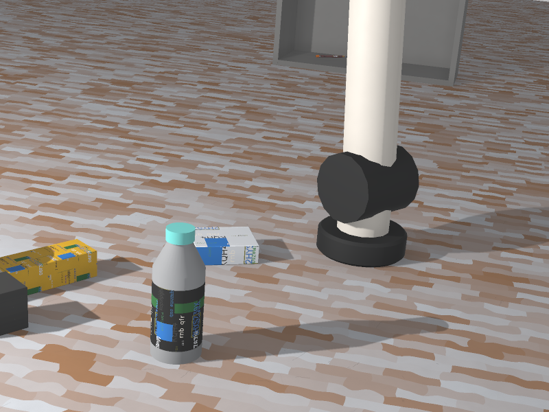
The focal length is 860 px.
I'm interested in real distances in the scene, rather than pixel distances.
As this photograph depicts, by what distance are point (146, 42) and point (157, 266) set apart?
6.423 feet

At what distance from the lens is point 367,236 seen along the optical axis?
1.19 m

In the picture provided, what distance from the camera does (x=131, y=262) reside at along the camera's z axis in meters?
1.14

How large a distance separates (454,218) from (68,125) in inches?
32.02

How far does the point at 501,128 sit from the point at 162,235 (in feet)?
3.44

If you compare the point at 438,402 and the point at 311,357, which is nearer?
the point at 438,402

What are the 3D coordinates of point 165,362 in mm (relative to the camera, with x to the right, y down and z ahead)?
(-115, 164, 909)

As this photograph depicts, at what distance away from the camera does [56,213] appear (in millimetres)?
1291

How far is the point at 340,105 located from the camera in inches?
82.59

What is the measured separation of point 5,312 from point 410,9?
1915mm

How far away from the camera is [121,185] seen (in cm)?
143.2

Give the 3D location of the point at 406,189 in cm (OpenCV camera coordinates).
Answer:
(18.2, -2.3, 118.9)

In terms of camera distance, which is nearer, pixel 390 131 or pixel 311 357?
pixel 311 357

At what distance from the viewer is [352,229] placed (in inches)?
47.07

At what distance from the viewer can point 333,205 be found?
1.19m

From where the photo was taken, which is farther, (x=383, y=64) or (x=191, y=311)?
(x=383, y=64)

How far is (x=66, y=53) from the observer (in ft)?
8.09
